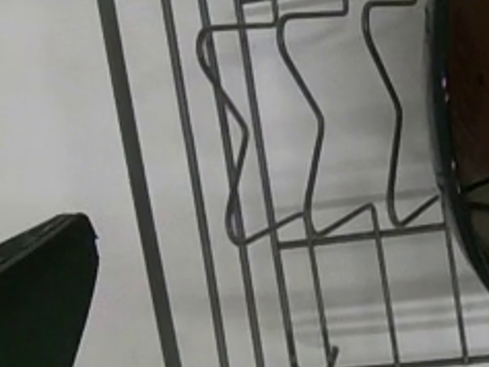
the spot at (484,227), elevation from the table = 11.8 cm
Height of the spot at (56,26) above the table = 0.0 cm
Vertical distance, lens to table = 36.5 cm
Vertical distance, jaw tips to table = 22.0 cm
